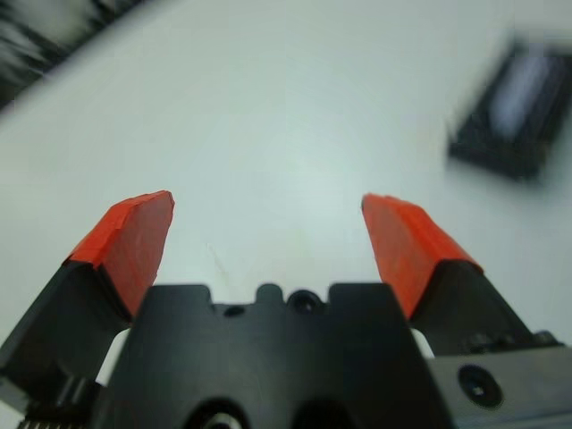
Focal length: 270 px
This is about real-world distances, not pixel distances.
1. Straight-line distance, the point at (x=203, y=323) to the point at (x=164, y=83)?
39.0 cm.
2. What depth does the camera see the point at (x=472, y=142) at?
17.6 cm.
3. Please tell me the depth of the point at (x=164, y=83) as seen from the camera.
35.8 cm.
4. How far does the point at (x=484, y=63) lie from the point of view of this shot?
23.8 cm.
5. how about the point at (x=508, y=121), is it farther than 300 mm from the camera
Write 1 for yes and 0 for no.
0
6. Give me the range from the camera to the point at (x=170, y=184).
26.2 cm.
